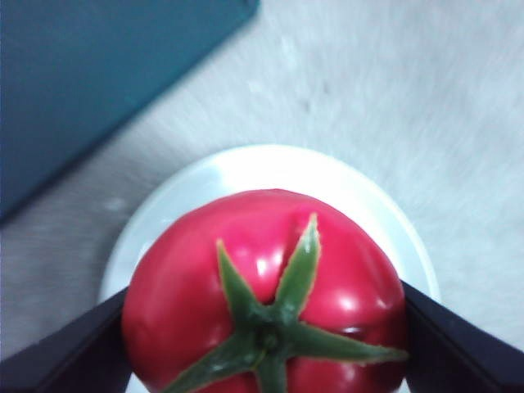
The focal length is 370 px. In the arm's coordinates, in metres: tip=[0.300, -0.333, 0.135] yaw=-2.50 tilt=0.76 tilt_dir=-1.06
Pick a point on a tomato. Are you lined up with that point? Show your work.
Tomato: at (265, 295)
Going straight down, the gripper lands at: (271, 286)
Offset right in the picture: about -0.005 m
Offset up in the picture: about -0.007 m
Picture right, in the arm's axes = (cos(yaw), sin(yaw)) = (cos(-2.50), sin(-2.50)) = (-0.801, -0.598)
Picture up, in the arm's axes = (-sin(yaw), cos(yaw)) = (0.598, -0.801)
Move = offset right * picture right + offset up * picture up = -0.005 * (-0.801, -0.598) + (-0.007) * (0.598, -0.801) = (0.000, 0.009) m
New position = tip + move = (0.300, -0.333) + (0.000, 0.009) = (0.300, -0.324) m
Length of the move = sqrt(0.000^2 + 0.009^2) = 0.009 m
Lined up (within 0.02 m)? 0.009 < 0.02, so yes
